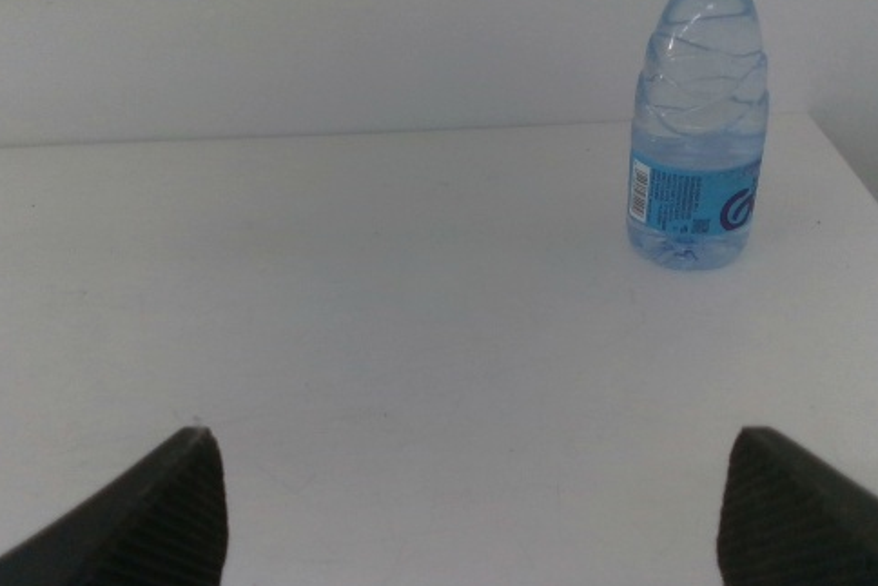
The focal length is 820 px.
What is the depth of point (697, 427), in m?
0.339
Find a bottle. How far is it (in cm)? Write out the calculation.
Position in the image: (702, 87)
Opposite edges: (635, 100), (766, 111)
Span in the image = √((766 − 635)² + (111 − 100)²) = 131 px
True span ≈ 6.2 cm
Depth = focal length × true span ÷ span in the image = 820 × 6.2 ÷ 131 = 38.8 cm
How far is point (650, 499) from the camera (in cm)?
30.9
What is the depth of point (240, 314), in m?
0.433
